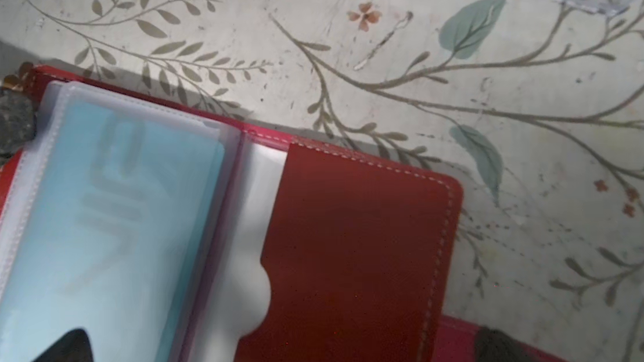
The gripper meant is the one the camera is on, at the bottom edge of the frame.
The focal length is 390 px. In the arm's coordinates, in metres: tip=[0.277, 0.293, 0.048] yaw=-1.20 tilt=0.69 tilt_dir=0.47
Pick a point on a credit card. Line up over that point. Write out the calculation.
Credit card: pixel (104, 241)
Where the gripper would land: (289, 322)
Gap right in the picture ≈ -0.057 m
Gap up in the picture ≈ 0.023 m
Picture right, in the arm's axes = (cos(yaw), sin(yaw)) = (cos(-1.20), sin(-1.20)) = (0.362, -0.932)
Picture up, in the arm's axes = (-sin(yaw), cos(yaw)) = (0.932, 0.362)
Move = gap right × picture right + gap up × picture up = -0.057 × (0.362, -0.932) + 0.023 × (0.932, 0.362) = (0.001, 0.061) m
Target = tip + move = (0.277, 0.293) + (0.001, 0.061) = (0.278, 0.354) m
Length of the move = √(0.001² + 0.061²) = 0.061 m
Already lined up (within 0.02 m)? 0.061 ≥ 0.02, so no
